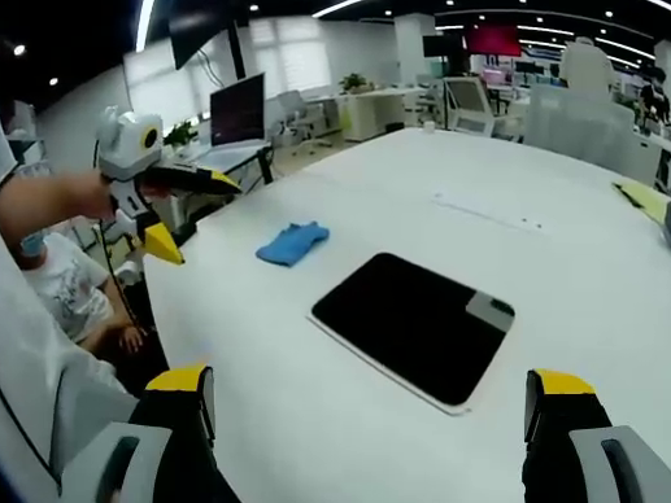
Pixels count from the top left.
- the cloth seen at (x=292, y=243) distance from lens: 49 centimetres.
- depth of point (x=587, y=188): 49 centimetres.
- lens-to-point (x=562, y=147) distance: 70 centimetres.
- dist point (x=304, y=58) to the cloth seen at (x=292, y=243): 529 centimetres.
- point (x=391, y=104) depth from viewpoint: 432 centimetres.
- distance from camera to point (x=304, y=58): 426 centimetres.
